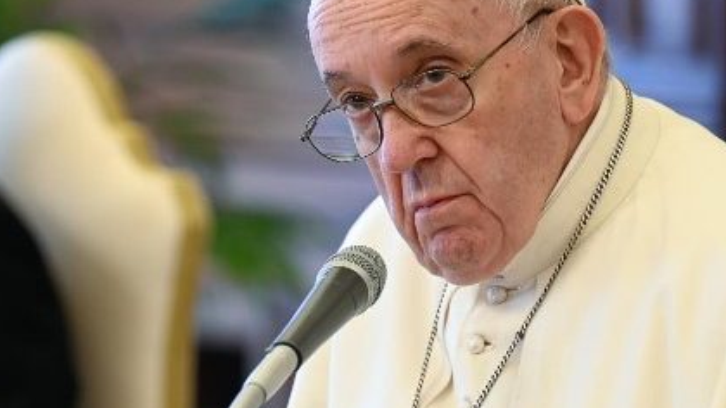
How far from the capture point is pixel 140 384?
20.9 feet

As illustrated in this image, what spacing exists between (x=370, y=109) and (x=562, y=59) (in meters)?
0.20

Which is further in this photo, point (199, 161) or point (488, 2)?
point (199, 161)

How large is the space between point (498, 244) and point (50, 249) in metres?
2.73

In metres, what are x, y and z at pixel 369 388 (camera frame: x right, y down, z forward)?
(0.01, 0.19, 4.72)

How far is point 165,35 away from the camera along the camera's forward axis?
11.4m

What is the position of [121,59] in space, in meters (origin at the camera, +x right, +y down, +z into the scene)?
(-0.62, -0.37, 11.55)

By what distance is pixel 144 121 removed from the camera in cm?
1049

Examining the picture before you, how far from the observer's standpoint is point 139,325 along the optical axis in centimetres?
641

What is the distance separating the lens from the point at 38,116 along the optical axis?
7.09 meters

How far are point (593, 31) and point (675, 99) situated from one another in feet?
14.4

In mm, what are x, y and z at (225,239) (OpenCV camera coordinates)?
(-297, 77, 9684)

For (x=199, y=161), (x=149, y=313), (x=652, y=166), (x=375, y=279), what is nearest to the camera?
(x=375, y=279)

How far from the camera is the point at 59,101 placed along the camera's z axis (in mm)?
7042

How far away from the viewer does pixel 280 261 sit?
971 centimetres

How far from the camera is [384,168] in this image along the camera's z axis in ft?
13.5

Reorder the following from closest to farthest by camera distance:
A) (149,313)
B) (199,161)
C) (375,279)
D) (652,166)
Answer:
(375,279) → (652,166) → (149,313) → (199,161)

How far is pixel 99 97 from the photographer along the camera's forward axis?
6977mm

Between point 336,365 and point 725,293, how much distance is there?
93 centimetres

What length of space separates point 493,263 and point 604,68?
0.73 feet

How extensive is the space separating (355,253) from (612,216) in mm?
689

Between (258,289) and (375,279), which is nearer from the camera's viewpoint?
(375,279)

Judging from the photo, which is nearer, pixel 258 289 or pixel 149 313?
pixel 149 313
